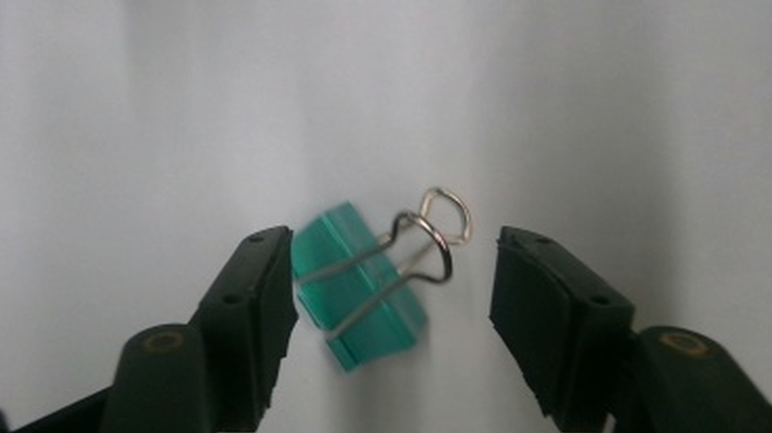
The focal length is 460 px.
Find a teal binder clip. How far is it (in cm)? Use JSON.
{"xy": [358, 300], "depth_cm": 12.4}
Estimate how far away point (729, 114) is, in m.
0.14
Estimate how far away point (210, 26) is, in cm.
13.6
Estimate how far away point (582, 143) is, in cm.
13.6
